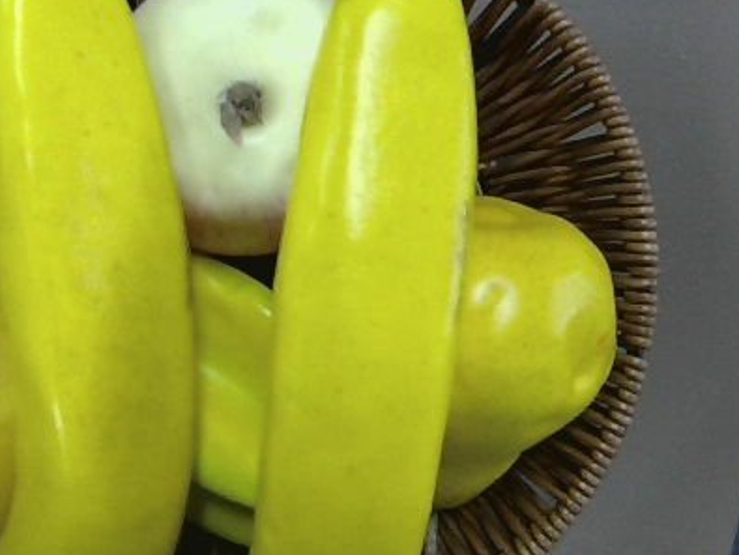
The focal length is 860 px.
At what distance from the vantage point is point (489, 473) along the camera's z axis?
0.773ft

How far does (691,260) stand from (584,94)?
78 mm

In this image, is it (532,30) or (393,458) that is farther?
(532,30)

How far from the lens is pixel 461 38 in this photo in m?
0.19

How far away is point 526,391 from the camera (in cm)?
20.6

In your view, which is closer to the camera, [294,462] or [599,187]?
[294,462]

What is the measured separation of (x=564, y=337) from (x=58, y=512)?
0.12 metres

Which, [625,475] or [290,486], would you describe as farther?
[625,475]

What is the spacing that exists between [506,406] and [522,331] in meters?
0.02

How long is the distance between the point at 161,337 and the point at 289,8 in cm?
8.5

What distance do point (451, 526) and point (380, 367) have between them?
0.11m

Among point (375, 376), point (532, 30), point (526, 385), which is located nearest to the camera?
point (375, 376)

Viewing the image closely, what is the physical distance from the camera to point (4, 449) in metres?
0.20

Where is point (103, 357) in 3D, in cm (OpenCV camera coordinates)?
(-5.4, 1.6, 18.0)

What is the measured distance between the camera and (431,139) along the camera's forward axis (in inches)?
7.03

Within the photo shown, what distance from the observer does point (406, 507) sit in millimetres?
179

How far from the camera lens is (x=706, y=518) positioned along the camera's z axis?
0.29 metres

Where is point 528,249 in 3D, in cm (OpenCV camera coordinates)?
(3.9, -0.7, 21.2)

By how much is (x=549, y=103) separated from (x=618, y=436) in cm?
9.8

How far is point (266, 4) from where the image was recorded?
0.21 metres

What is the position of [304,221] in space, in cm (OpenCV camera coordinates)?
(-1.3, -1.2, 17.7)

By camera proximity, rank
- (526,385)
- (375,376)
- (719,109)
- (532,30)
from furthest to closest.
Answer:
1. (719,109)
2. (532,30)
3. (526,385)
4. (375,376)

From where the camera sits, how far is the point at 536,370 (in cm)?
20.5
